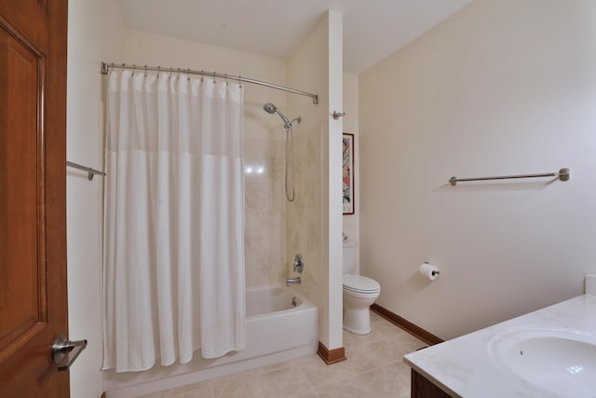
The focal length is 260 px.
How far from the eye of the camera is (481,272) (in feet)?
5.79

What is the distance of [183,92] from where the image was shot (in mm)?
1618

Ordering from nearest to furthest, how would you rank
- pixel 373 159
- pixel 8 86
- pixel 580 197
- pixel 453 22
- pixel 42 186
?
pixel 8 86 → pixel 42 186 → pixel 580 197 → pixel 453 22 → pixel 373 159

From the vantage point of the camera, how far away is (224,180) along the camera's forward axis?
1.69 m

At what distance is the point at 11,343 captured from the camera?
50cm

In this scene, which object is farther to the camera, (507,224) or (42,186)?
(507,224)

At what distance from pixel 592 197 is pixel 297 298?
194cm

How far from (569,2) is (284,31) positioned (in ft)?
5.83

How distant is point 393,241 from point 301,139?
1.30m

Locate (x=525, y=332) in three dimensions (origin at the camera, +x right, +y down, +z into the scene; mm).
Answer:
(816, 477, 921)

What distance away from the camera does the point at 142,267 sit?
151 centimetres

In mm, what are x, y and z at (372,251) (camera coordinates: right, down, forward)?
(788, 555, 2734)

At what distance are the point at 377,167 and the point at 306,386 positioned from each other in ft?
6.50

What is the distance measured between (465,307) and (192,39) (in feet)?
10.2

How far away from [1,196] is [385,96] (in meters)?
2.69

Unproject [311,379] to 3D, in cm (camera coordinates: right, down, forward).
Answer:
(9, 120, 171)

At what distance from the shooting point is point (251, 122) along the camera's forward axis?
2486mm

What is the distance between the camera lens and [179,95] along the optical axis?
5.28ft

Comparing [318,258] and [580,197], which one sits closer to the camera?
[580,197]

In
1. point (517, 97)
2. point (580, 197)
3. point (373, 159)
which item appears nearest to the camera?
point (580, 197)

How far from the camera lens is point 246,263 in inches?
96.6

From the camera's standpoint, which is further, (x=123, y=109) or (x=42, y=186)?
(x=123, y=109)

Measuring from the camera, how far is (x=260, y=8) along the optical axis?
1.88 metres
